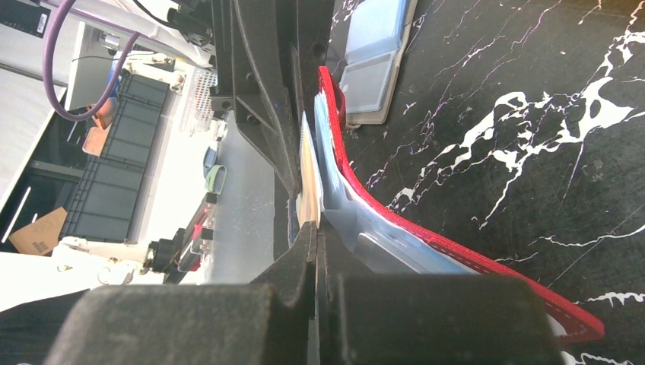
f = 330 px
Does the red cover at pixel [583, 326] lie left or right of the jaws? Reply in plain English. My answer: right.
Give me the depth of the red cover at pixel [583, 326]. (Unit: cm) No need to be exact. Reply in plain English. Approximately 15 centimetres.
